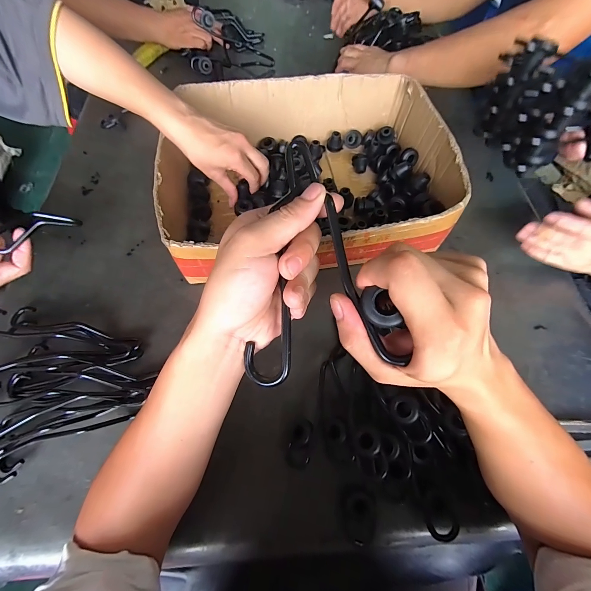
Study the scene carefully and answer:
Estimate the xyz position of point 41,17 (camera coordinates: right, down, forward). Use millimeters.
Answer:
(-312, -343, 360)

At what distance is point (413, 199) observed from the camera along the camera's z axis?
1.613 ft

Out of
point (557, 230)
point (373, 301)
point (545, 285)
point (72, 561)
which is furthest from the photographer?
point (545, 285)

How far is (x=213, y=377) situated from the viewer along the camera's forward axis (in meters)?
0.213

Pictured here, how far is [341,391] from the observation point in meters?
0.371

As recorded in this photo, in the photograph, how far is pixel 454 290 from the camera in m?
0.161

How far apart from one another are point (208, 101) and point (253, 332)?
0.472 metres

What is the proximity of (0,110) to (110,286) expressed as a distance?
32.7 cm

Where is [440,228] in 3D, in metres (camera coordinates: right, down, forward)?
(0.207, -0.096, 0.418)

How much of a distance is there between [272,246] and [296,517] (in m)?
0.338

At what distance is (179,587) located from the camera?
372 mm

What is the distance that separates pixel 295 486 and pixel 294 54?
96.9 cm

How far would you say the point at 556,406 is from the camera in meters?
0.393

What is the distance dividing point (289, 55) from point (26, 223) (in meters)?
0.758

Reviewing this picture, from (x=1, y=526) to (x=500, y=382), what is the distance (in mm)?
535

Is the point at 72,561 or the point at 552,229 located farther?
the point at 552,229

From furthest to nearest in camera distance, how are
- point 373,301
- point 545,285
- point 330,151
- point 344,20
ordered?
point 344,20, point 330,151, point 545,285, point 373,301

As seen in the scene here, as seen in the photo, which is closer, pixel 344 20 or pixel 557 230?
pixel 557 230

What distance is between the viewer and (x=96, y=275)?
0.474 m

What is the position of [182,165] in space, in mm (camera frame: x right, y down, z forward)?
(-188, -218, 489)

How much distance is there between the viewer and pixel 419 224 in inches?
15.22

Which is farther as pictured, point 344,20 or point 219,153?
point 344,20

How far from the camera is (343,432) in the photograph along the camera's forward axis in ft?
1.154
